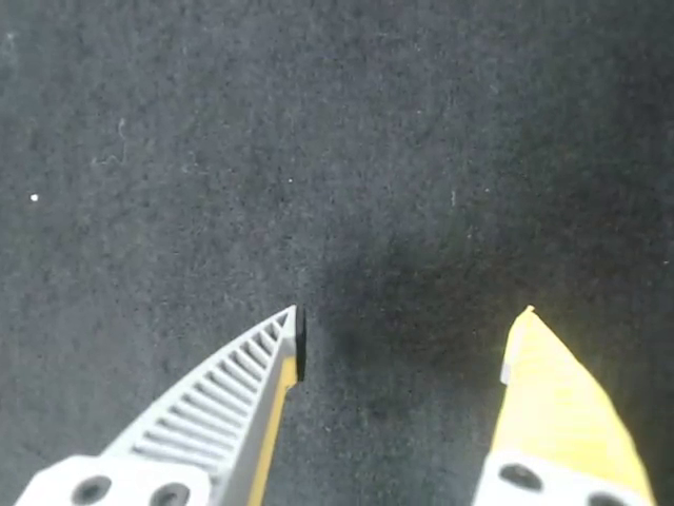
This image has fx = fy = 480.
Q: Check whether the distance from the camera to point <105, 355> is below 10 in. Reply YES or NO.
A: YES
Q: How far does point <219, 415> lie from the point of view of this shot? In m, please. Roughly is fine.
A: 0.09
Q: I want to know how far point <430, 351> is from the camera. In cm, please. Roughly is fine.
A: 14
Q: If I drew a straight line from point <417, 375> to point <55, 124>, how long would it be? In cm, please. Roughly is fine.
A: 13
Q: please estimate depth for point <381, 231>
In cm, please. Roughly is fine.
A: 14
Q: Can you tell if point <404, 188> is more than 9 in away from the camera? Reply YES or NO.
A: NO
